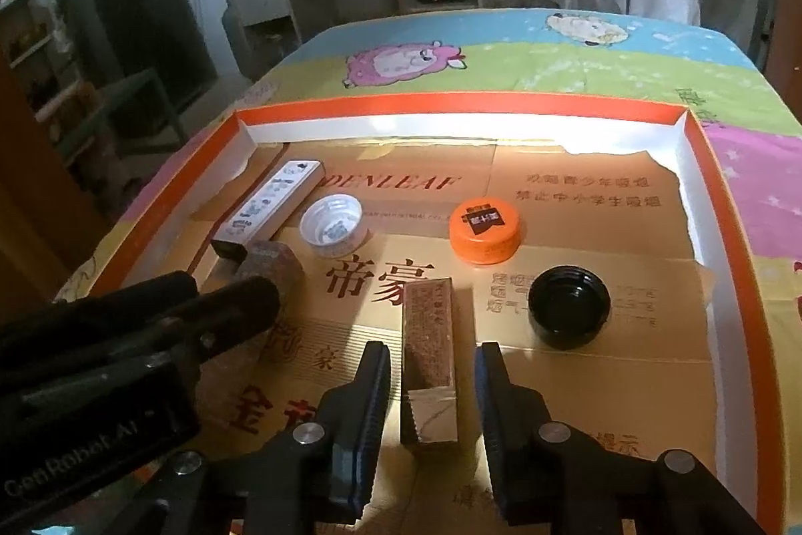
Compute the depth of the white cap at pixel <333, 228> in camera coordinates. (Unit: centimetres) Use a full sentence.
Measured from the camera, the white cap at pixel <333, 228> is 18.3 cm away.

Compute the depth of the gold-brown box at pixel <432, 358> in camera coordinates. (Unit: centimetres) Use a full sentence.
Measured from the camera, the gold-brown box at pixel <432, 358> is 12.8 cm away.

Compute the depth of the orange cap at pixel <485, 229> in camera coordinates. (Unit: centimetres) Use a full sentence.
Measured from the camera, the orange cap at pixel <485, 229> is 16.6 cm away.

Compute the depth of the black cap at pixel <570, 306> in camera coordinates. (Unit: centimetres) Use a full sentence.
Measured from the camera, the black cap at pixel <570, 306> is 13.9 cm away.

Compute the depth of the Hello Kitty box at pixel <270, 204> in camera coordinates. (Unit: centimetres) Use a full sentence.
Measured from the camera, the Hello Kitty box at pixel <270, 204> is 20.1 cm away.

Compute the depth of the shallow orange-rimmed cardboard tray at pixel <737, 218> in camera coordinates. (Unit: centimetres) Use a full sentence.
Measured from the camera, the shallow orange-rimmed cardboard tray at pixel <737, 218> is 13.0 cm away.

